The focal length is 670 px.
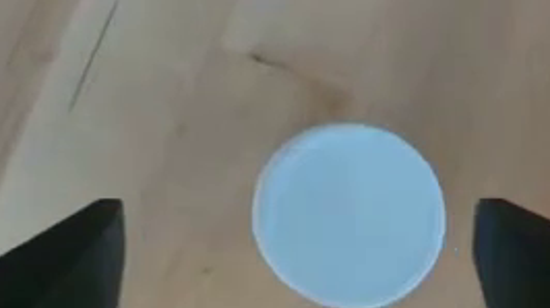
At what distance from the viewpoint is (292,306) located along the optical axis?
0.198 m

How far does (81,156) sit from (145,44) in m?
0.039

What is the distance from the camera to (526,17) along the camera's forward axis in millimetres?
203

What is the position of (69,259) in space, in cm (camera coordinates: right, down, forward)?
(-2.5, 1.3, 8.2)

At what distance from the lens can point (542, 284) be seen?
88mm

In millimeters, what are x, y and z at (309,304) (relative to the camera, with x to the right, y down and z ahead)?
(10, 44, 198)

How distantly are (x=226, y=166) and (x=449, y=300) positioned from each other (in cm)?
7.6

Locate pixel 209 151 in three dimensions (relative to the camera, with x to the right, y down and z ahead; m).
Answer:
(-0.020, -0.001, 0.201)

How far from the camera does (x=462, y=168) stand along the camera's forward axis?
20.1 cm

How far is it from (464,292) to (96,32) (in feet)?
0.441

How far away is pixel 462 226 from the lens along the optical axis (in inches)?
7.86

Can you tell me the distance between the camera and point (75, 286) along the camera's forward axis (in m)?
0.083

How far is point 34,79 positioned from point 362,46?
3.97 inches

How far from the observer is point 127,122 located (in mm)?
202

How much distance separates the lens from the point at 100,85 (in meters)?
0.203

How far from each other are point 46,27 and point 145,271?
0.265ft

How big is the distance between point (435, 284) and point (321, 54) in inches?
2.96

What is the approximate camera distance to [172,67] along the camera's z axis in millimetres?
203
